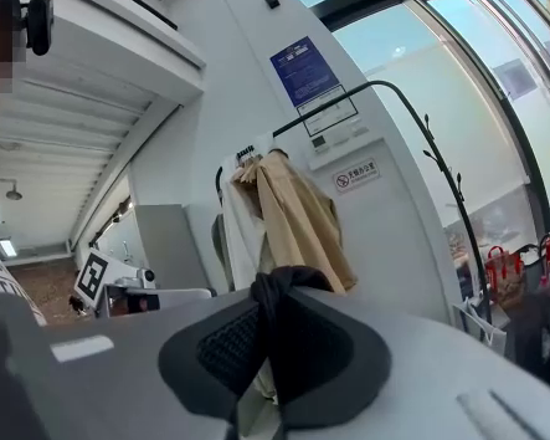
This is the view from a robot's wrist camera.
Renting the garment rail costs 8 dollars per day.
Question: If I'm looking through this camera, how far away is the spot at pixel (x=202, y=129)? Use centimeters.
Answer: about 134.9 cm

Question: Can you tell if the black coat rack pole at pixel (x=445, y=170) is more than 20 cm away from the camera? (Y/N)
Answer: Y

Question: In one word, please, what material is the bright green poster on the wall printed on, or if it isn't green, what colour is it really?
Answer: Blue

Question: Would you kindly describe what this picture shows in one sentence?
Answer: It shows a tilted view of a white-walled indoor room with clothes hanging on a rack, notices on the wall, large windows to the right, and a grey surface with a black object in the foreground.

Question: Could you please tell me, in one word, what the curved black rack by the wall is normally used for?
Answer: Hanging

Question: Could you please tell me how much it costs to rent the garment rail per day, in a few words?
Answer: 8 dollars per day

